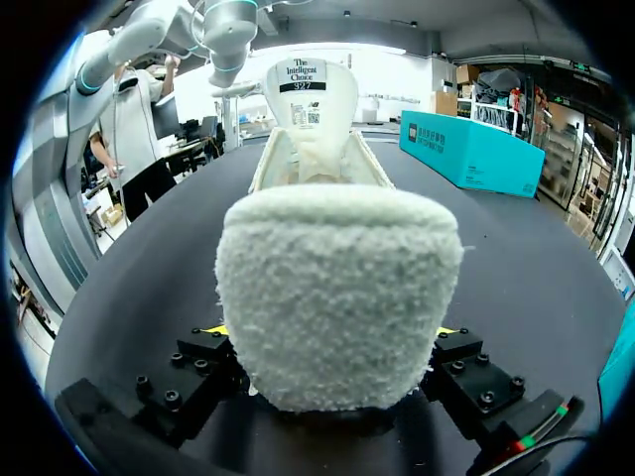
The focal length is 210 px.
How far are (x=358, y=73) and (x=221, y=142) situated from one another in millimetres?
2766

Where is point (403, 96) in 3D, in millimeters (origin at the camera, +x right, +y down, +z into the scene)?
(1375, -2819, 3076)

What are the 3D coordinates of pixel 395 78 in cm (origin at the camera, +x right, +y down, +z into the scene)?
(122.1, -315.3, 290.5)

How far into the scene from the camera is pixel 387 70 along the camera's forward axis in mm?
2821

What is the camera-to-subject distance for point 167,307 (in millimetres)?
138

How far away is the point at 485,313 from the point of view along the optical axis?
0.131 m

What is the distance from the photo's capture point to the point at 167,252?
0.203m

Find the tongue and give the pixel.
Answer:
(311,94)

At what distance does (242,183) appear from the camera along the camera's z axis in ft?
1.212

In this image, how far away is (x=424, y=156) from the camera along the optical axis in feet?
1.550

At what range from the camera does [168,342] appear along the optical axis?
0.112 meters

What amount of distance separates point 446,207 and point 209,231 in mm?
336

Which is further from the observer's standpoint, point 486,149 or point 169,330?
point 486,149

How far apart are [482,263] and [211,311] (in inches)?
10.33

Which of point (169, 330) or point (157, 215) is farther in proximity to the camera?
point (157, 215)

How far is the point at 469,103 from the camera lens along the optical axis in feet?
8.695

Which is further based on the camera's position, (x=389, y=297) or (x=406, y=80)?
(x=406, y=80)

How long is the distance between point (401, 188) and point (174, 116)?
2.935m
